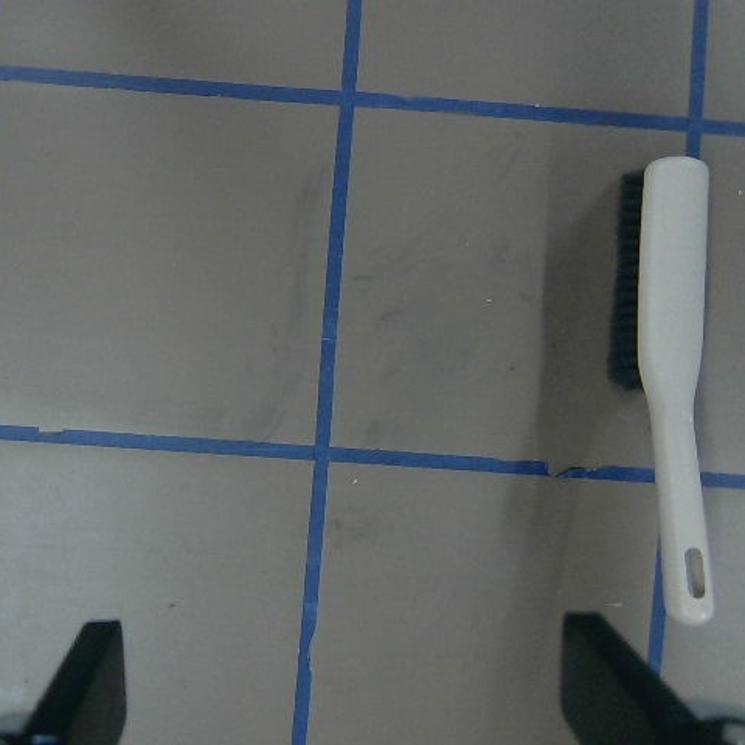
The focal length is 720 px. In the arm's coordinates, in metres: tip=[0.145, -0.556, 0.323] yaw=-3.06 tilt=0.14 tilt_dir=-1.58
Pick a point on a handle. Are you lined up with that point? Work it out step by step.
Handle: at (688, 585)
Where the gripper would land: (300, 480)
Gap right in the picture: about 0.217 m
Gap up in the picture: about -0.055 m
Picture right, in the arm's axes = (cos(yaw), sin(yaw)) = (cos(-3.06), sin(-3.06)) = (-0.997, -0.082)
Picture up, in the arm's axes = (-sin(yaw), cos(yaw)) = (0.082, -0.997)
Move = gap right * picture right + gap up * picture up = 0.217 * (-0.997, -0.082) + (-0.055) * (0.082, -0.997) = (-0.221, 0.037) m
Target = tip + move = (0.145, -0.556) + (-0.221, 0.037) = (-0.076, -0.519) m
Distance to move = sqrt((-0.221)^2 + 0.037^2) = 0.224 m
Lined up (within 0.02 m)? 0.224 >= 0.02, so no
